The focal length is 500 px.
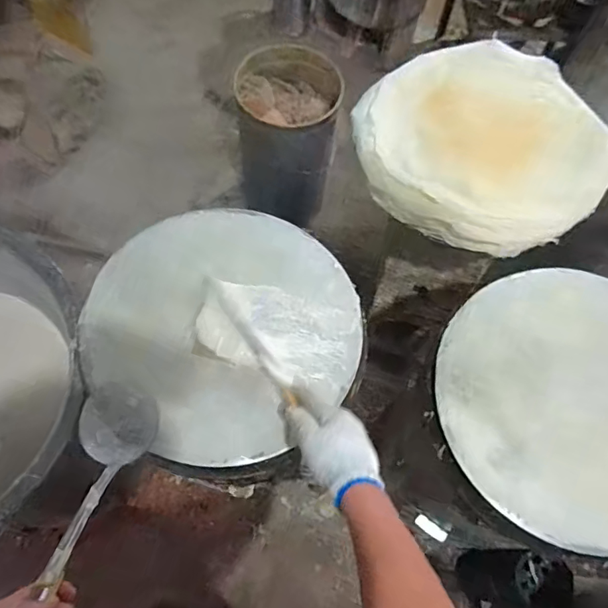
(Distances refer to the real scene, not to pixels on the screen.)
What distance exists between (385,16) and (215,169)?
33.45 inches

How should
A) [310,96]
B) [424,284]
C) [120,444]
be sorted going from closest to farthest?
[120,444], [424,284], [310,96]

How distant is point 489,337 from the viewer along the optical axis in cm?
70.6

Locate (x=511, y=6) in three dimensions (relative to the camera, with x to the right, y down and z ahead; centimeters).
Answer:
(73.3, -102.5, 192.0)

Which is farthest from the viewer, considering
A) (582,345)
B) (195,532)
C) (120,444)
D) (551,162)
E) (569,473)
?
(195,532)

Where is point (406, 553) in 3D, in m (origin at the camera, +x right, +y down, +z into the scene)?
(0.088, 0.217, 0.403)

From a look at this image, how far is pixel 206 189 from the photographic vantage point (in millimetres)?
1917

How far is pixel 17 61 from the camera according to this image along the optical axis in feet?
5.323

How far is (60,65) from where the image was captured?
1717 mm

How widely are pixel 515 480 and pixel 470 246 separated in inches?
13.57

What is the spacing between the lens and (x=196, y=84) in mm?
2357

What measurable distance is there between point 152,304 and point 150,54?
1.933 m

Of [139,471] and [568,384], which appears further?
[139,471]

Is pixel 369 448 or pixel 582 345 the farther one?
pixel 582 345

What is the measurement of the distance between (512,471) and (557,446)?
0.076m

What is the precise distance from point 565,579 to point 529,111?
29.92 inches

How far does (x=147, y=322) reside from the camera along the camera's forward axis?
68.4cm

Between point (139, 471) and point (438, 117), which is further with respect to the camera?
point (139, 471)

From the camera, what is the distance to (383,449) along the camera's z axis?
1102mm

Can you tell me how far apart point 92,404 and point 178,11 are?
6.974ft

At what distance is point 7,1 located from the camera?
1.584 meters

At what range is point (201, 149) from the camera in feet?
6.461

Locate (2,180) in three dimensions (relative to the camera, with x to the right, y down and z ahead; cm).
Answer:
(-102.9, -40.3, 174.1)
